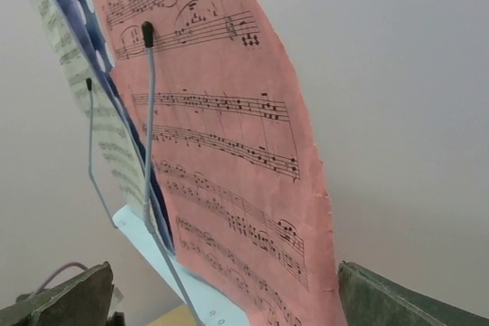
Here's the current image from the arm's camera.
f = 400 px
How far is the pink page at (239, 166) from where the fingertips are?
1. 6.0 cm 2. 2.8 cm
1. 6.0 cm
